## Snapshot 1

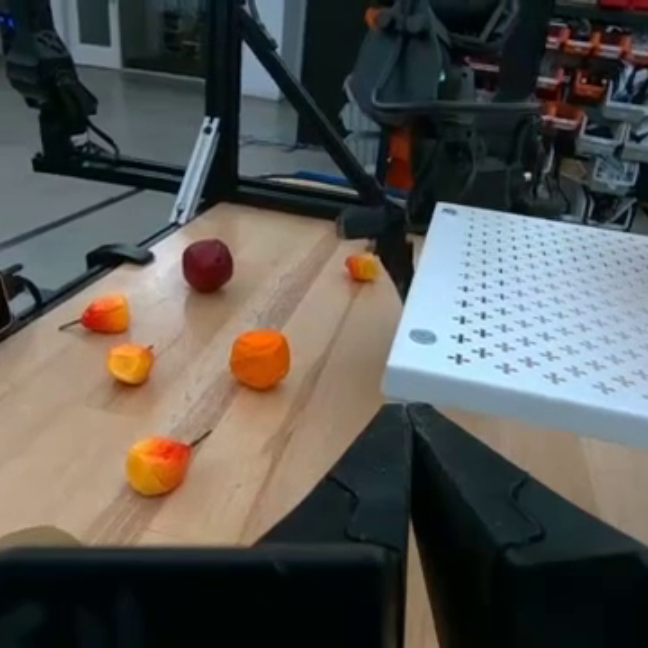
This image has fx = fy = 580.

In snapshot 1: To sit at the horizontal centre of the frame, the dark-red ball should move right.
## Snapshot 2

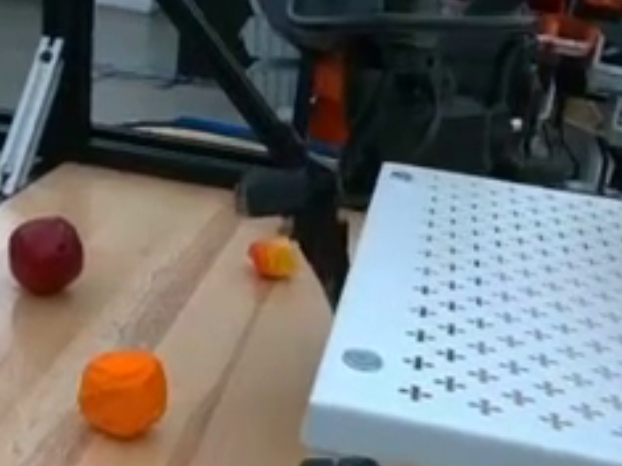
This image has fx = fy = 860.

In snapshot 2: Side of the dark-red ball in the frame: left.
